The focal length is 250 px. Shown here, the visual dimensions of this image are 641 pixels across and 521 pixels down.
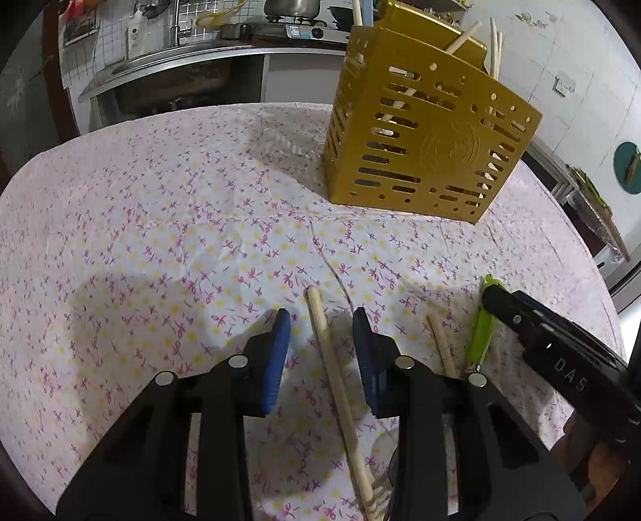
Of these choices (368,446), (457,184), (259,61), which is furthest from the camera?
(259,61)

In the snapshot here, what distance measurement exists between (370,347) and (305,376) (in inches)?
1.68

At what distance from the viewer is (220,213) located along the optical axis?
156 millimetres

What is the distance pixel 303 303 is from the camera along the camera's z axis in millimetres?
131

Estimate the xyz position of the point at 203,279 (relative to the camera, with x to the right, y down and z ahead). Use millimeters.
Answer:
(-65, 14, 127)

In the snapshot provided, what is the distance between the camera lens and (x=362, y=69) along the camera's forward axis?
0.11 m

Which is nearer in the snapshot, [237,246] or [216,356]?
[216,356]

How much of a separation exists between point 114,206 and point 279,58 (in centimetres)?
85.7

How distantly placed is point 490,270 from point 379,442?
16.1 centimetres

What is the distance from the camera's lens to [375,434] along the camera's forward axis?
0.10m

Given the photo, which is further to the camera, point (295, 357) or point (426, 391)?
point (295, 357)

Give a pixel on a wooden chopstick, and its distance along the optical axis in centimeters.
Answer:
(336, 385), 10.7 centimeters

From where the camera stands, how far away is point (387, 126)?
0.13m

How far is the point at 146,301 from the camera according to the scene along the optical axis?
0.11 metres

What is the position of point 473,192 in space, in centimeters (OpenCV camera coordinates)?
(13.2, -5.4, 17.9)

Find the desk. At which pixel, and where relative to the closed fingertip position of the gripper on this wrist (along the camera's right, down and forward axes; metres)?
[160, 224], offset (-0.107, -0.056, 0.011)

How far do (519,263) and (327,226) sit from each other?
19.6 cm

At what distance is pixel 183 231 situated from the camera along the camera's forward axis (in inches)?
5.59

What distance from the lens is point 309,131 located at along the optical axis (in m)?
0.24
